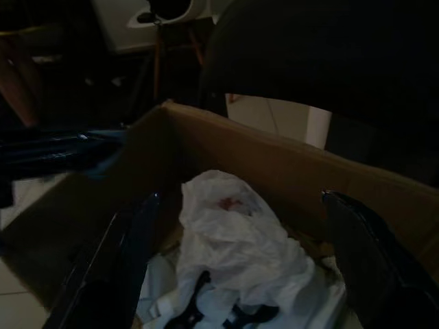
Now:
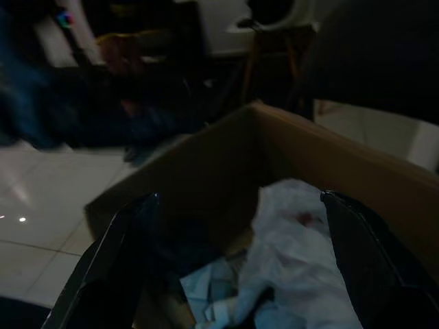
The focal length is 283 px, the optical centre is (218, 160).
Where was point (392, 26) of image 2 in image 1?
[274, 25]
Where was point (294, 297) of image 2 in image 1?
[227, 274]
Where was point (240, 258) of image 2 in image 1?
[174, 251]
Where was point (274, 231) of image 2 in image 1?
[200, 220]
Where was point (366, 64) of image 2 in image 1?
[259, 59]
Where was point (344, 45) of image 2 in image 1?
[238, 43]
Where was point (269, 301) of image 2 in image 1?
[206, 283]
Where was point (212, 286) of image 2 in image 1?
[153, 284]
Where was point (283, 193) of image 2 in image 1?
[204, 184]
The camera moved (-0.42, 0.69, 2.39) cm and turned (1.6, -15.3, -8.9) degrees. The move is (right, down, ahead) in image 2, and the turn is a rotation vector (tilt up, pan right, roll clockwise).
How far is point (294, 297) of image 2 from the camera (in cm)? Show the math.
In image 1: (227, 274)
Lens distortion: small
Corrected for the turn = (227, 274) rotated by (-1.6, 15.3, 8.9) degrees = (286, 294)
Disparity in x = 286 - 294 = -8 px, too small to triangulate
Depth by eye ≈ 29.3 cm
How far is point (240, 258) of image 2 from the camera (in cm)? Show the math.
In image 1: (174, 251)
Lens distortion: small
Corrected for the turn = (174, 251) rotated by (-1.6, 15.3, 8.9) degrees = (236, 257)
Disparity in x = 236 - 240 = -4 px, too small to triangulate
Depth by eye ≈ 43.1 cm
